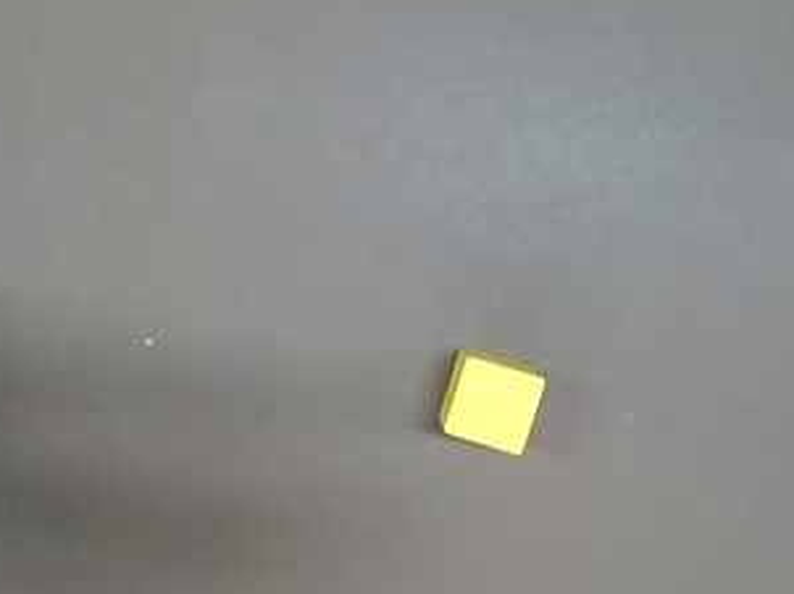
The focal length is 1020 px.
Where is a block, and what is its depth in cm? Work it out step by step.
Pixel: (495, 403)
Endpoints: (444, 387), (534, 417)
Apparent size = sqrt((534 - 444)**2 + (417 - 387)**2) = 95 px
True size ~ 5.6 cm
Depth = focal length * true size / apparent size = 1020 * 5.6 / 95 = 60.1 cm
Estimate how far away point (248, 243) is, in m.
0.645
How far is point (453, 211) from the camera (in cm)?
63.7
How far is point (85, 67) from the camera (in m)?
0.630
